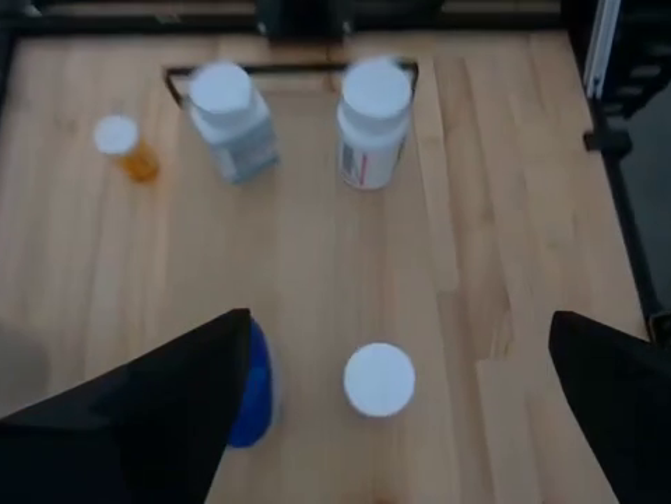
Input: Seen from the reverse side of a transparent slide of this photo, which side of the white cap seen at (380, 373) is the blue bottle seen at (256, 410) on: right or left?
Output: right
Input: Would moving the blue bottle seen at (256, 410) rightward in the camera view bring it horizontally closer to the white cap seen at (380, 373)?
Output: yes
